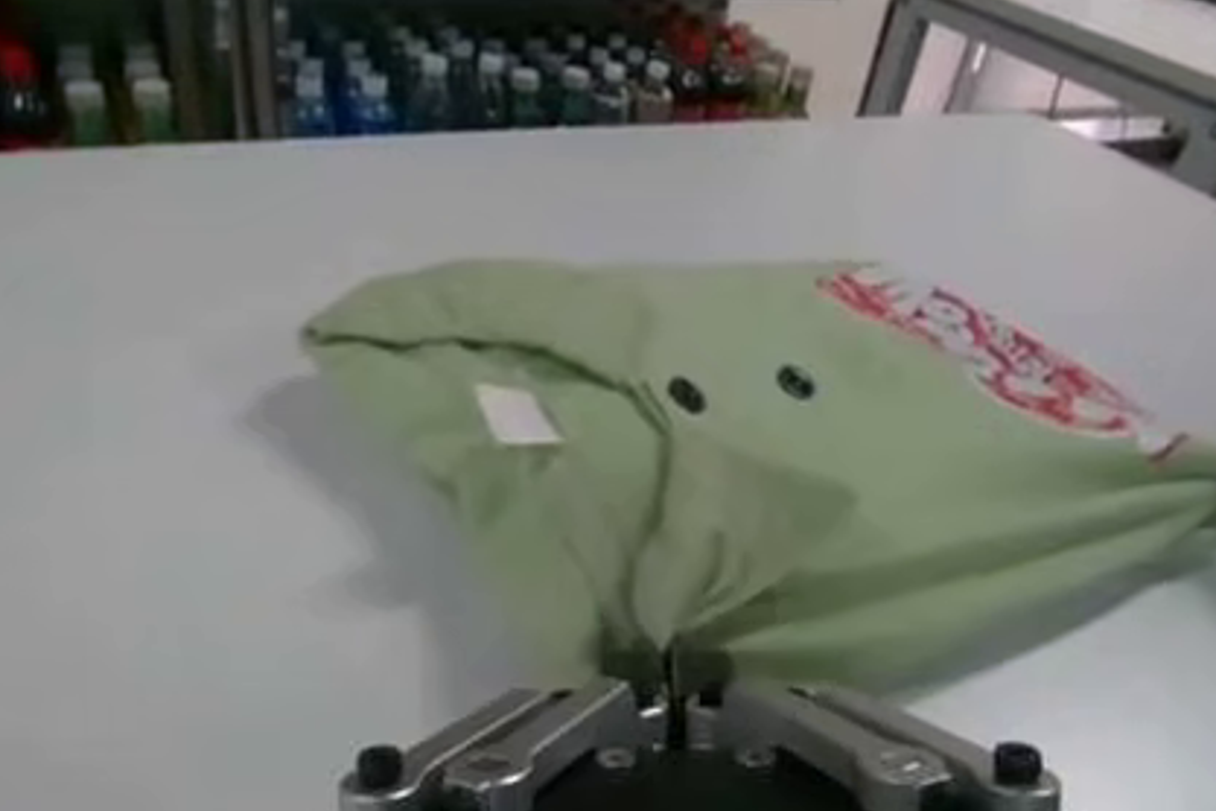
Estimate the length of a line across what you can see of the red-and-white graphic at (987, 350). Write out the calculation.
Physical size ≈ 15.3 cm
Endpoints: (852, 268), (1161, 457)
Size in pixels = sqrt((1161 - 852)^2 + (457 - 268)^2) = 362 px
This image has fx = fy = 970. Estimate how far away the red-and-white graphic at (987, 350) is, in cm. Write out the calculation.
Distance = focal length * physical size / size in pixels = 970 * 15.3 / 362 = 41.0 cm
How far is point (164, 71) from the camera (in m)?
1.143
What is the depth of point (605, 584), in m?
0.268
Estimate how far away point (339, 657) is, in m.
0.260
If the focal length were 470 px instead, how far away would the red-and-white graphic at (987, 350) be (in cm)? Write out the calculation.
Distance = focal length * physical size / size in pixels = 470 * 15.3 / 362 = 19.9 cm
